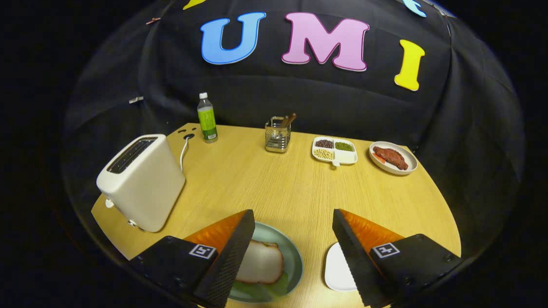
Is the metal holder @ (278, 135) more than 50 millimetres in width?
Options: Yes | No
Yes
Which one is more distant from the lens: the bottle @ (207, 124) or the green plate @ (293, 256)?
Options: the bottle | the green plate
the bottle
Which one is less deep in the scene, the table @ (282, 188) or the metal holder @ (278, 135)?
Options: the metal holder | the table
the table
